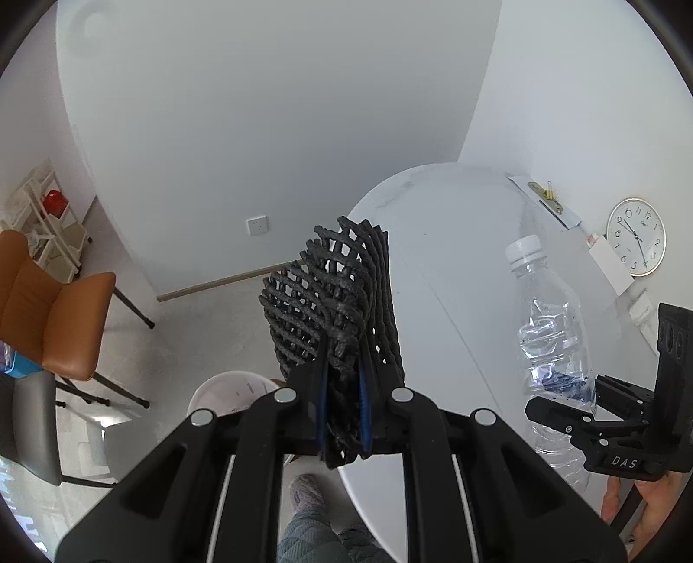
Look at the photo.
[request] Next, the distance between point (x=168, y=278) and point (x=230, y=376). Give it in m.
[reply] 0.88
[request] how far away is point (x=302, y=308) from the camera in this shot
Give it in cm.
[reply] 11
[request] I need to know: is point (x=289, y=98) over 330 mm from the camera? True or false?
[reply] True.
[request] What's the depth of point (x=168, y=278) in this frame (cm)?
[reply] 114
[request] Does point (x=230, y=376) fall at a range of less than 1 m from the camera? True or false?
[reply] True.
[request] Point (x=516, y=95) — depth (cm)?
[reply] 73
